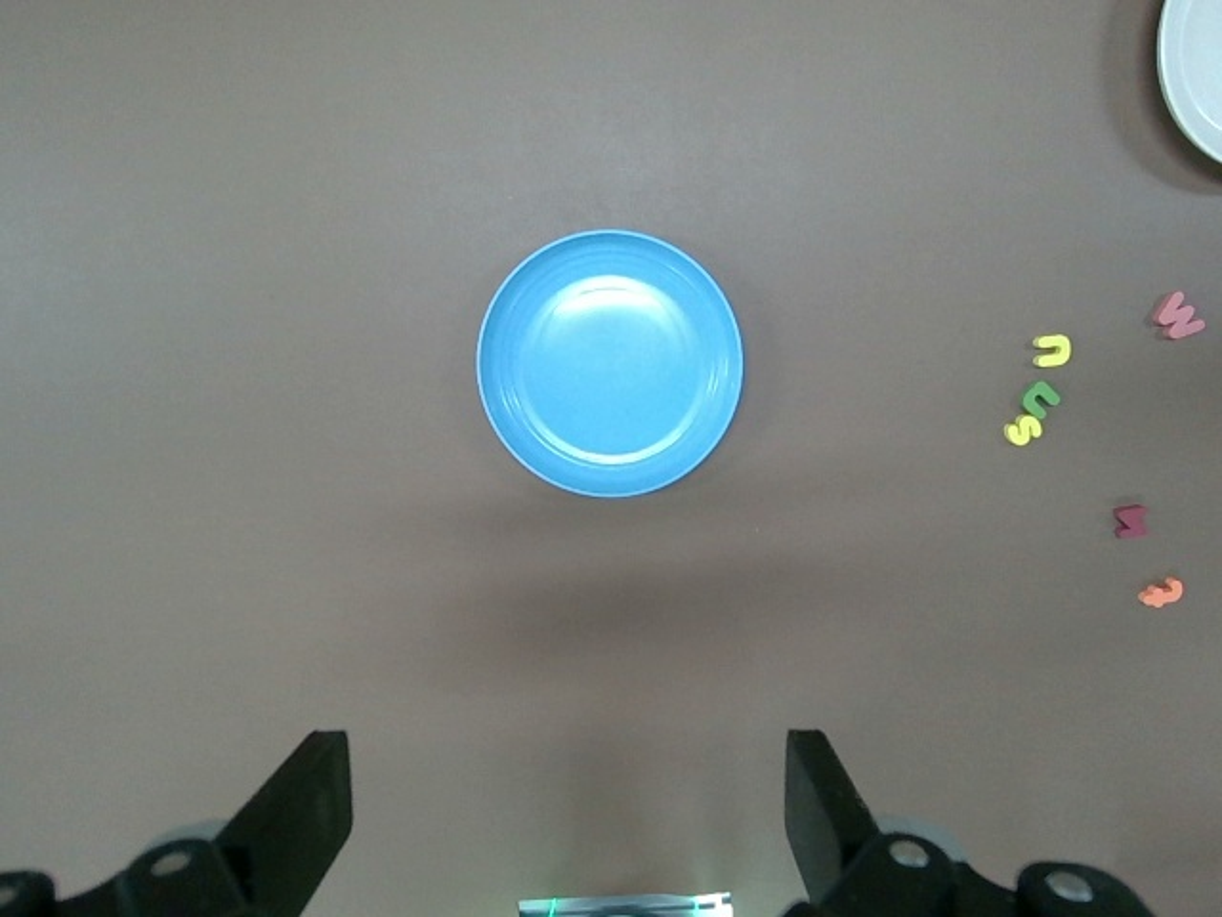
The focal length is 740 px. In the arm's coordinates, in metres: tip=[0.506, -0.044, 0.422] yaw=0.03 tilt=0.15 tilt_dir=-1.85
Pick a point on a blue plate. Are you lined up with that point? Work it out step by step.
Blue plate: at (608, 362)
Going straight down, the gripper lands at: (627, 420)
Gap right in the picture ≈ -0.015 m
Gap up in the picture ≈ 0.045 m
Picture right, in the arm's axes = (cos(yaw), sin(yaw)) = (cos(0.03), sin(0.03)) = (1.000, 0.030)
Picture up, in the arm's axes = (-sin(yaw), cos(yaw)) = (-0.030, 1.000)
Move = gap right × picture right + gap up × picture up = -0.015 × (1.000, 0.030) + 0.045 × (-0.030, 1.000) = (-0.016, 0.045) m
Target = tip + move = (0.506, -0.044) + (-0.016, 0.045) = (0.490, 0.001) m
Length of the move = √((-0.016)² + 0.045²) = 0.048 m
Lined up (within 0.02 m)? 0.048 ≥ 0.02, so no
